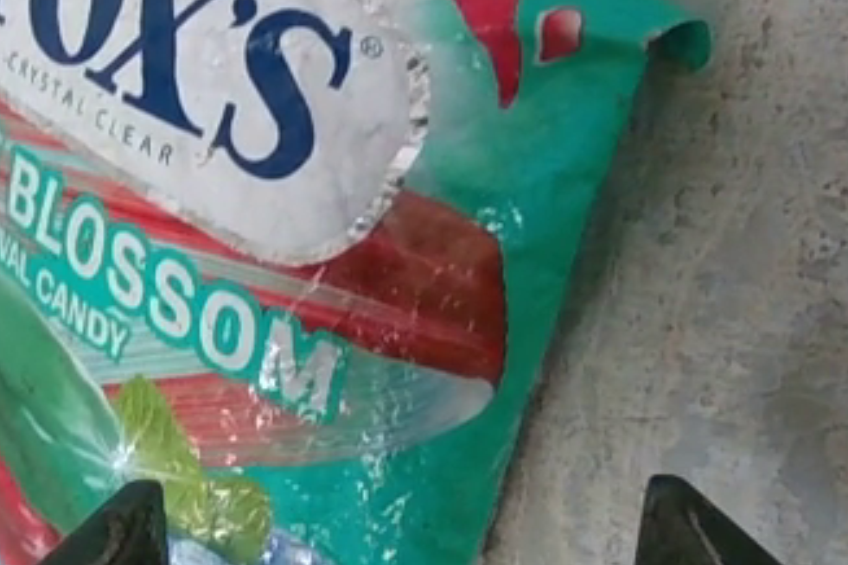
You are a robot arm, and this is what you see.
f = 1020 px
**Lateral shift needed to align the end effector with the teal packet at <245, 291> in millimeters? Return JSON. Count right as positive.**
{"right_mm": -18}

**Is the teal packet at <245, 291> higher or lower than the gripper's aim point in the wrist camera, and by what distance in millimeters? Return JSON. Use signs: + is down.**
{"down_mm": -9}

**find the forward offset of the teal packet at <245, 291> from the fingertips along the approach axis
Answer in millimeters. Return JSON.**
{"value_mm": 28}

